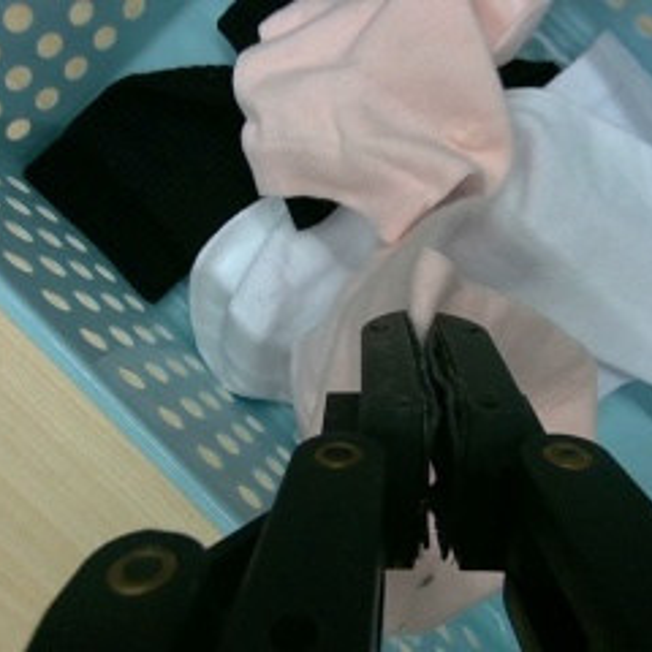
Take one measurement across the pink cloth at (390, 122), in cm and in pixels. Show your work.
Real size ≈ 8.1 cm
Endpoints: (248, 122), (506, 122)
Size in pixels = 506 - 248 = 258 px
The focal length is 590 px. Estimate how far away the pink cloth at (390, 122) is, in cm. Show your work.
Depth = focal length × real size / size in pixels = 590 × 8.1 / 258 = 18.5 cm
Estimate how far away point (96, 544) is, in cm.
23.0
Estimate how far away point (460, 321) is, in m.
0.114
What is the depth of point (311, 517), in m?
0.061
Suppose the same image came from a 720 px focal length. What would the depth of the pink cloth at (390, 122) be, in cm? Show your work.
Depth = focal length × real size / size in pixels = 720 × 8.1 / 258 = 22.6 cm
